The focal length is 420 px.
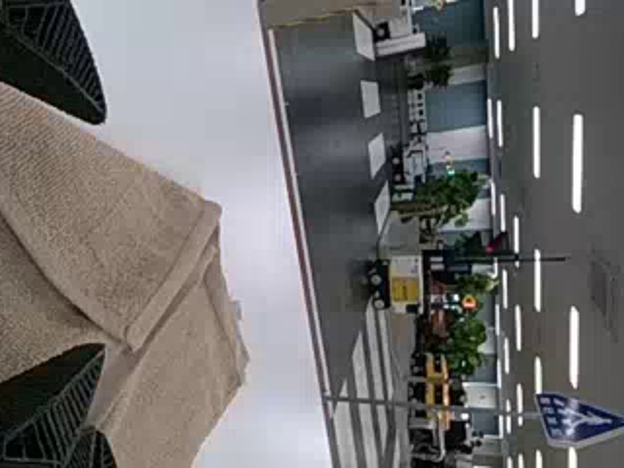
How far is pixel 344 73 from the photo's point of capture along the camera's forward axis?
5.210 metres

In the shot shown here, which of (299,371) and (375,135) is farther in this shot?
(375,135)

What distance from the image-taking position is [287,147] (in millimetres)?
3056

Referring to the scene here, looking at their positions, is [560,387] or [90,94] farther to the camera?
[560,387]

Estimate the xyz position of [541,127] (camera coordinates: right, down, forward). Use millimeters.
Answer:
(3933, -1840, 7615)

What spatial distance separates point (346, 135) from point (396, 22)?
455.8cm

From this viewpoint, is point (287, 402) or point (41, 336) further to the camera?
point (287, 402)

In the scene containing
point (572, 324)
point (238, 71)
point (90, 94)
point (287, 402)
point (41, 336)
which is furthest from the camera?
point (572, 324)

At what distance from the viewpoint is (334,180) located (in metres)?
4.359

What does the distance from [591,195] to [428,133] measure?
29.406 feet

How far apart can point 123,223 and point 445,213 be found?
9180 millimetres

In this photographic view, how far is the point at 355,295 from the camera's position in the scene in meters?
5.014

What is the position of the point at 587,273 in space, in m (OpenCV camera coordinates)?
(3.489, 0.509, 5.661)

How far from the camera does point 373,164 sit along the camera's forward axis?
6.957 metres

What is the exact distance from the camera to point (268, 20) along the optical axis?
2.400 meters

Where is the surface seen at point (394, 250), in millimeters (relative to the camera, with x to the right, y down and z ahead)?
(1238, 252, 6559)

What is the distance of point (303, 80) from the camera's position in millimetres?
3545

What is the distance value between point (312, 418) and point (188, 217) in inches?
16.99

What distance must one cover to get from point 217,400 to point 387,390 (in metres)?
6.598

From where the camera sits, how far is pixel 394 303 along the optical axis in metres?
5.782

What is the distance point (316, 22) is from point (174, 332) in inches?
173.50

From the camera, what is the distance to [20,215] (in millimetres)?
195

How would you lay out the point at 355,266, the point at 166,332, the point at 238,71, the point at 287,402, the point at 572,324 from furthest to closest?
the point at 572,324 > the point at 355,266 > the point at 287,402 > the point at 238,71 > the point at 166,332
